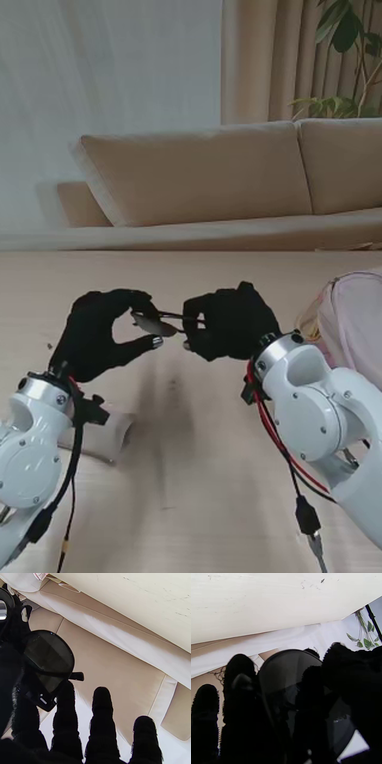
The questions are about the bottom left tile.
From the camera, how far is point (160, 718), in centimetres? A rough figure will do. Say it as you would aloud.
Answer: Forty-two centimetres
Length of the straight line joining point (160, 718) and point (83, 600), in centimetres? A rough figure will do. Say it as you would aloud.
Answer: Forty-eight centimetres
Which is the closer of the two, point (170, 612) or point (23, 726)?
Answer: Point (23, 726)
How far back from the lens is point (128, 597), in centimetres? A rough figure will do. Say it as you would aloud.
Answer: Thirty-eight centimetres
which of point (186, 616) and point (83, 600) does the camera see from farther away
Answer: Point (83, 600)
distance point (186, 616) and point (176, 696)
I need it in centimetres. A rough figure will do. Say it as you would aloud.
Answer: Twenty-two centimetres
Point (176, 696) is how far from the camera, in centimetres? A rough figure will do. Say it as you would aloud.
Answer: Forty-two centimetres
